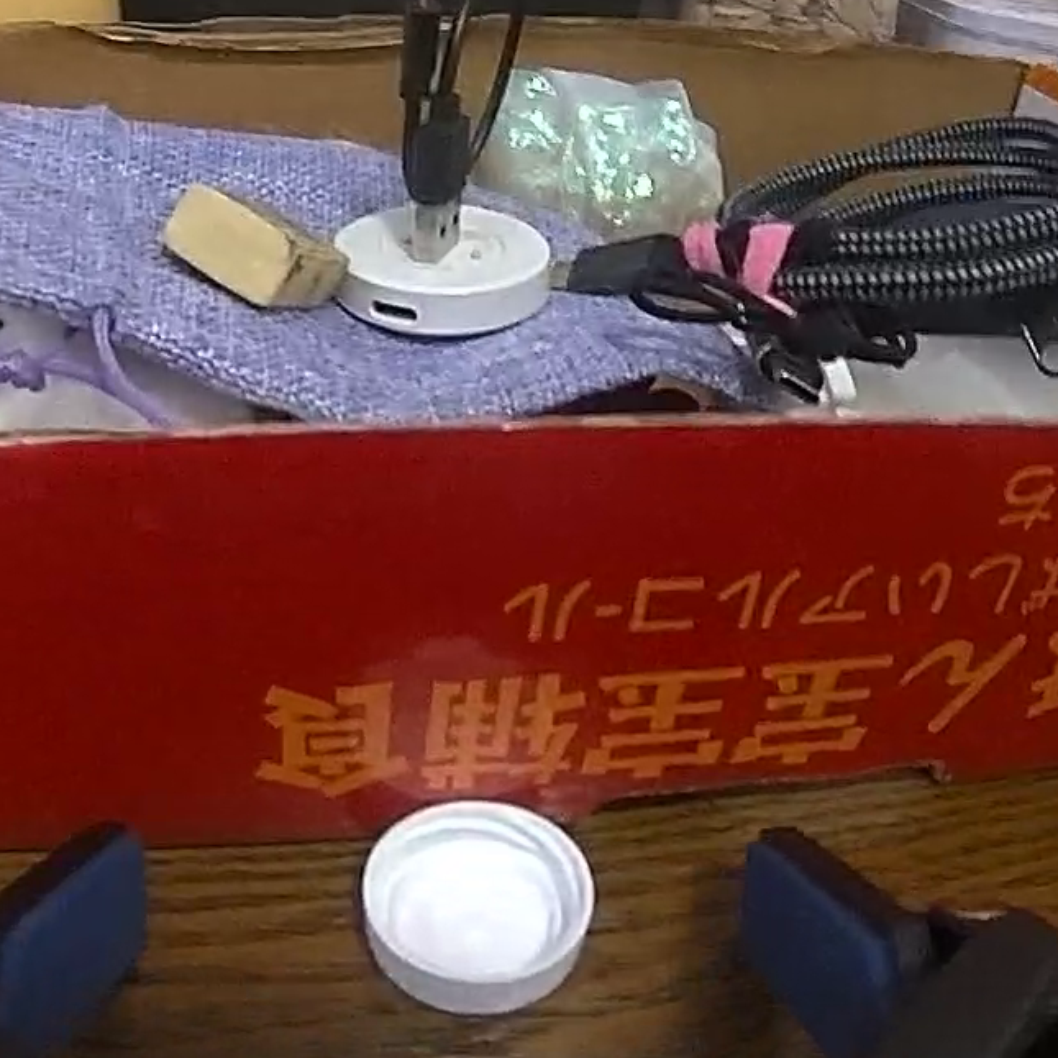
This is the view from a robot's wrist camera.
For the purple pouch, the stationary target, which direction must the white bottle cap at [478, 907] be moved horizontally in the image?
left

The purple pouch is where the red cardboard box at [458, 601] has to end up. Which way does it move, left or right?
left

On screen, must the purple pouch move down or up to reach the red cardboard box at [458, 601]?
down

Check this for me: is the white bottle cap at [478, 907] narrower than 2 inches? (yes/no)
Yes

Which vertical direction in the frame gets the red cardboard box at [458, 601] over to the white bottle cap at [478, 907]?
down

